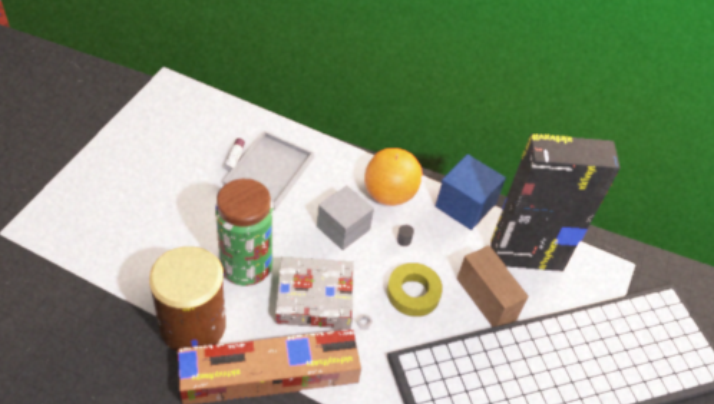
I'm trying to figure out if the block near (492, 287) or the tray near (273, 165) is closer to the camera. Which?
The block

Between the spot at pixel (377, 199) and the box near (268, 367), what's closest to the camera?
The box near (268, 367)

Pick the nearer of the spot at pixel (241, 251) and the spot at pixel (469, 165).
The spot at pixel (241, 251)

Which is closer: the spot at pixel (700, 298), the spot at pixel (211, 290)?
The spot at pixel (211, 290)

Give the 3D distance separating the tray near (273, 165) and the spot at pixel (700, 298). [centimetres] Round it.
~54cm

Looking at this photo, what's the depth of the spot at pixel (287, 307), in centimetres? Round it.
~86cm

